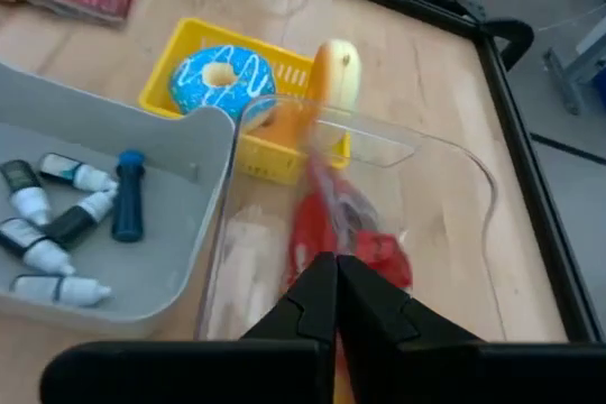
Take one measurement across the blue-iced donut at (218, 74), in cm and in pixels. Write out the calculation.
Actual size ≈ 7.7 cm
Edges: (172, 75), (274, 86)
Size in pixels = √((274 − 172)² + (86 − 75)²) = 103 px
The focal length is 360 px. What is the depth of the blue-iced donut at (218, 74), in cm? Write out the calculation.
Distance from the camera = focal length × actual size / size in pixels = 360 × 7.7 / 103 = 26.9 cm
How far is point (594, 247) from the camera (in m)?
1.74
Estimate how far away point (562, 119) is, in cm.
225.9
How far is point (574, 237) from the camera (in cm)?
173.3
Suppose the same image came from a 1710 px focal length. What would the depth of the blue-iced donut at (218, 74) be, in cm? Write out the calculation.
Distance from the camera = focal length × actual size / size in pixels = 1710 × 7.7 / 103 = 127.8 cm
